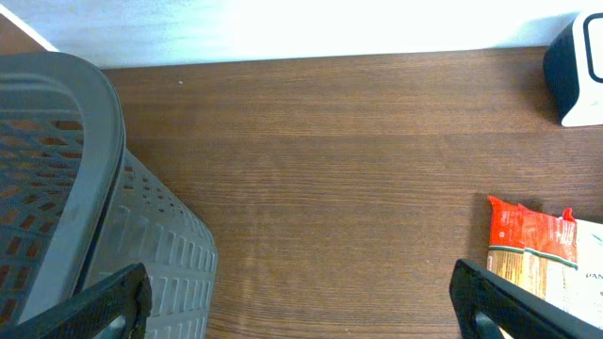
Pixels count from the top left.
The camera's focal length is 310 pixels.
How far does pixel (246, 138) sit from pixel (352, 248) (meters)? Roughly is fine.
0.22
How far does pixel (120, 198) sit from pixel (454, 302) (meters)? Roughly is fine.
0.18
How far does pixel (72, 159) sit from pixel (50, 132) (meters)? Roughly is fine.
0.05
